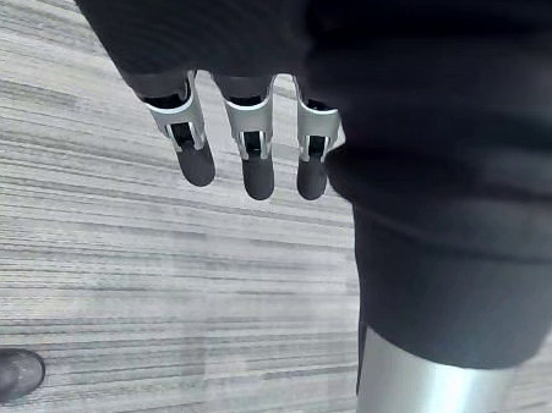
| far object the point at (350, 296) vs the point at (121, 315) | the point at (350, 296) |
| far object the point at (151, 36) vs the point at (131, 315) | the point at (131, 315) |
| the point at (271, 374) distance from the point at (60, 100) | 514 millimeters |
| Distance (the point at (77, 259), the point at (121, 315)) | 96 millimeters |
| the point at (60, 100) z distance from camera | 575 millimeters |
| the point at (77, 259) z distance from camera | 540 millimeters |
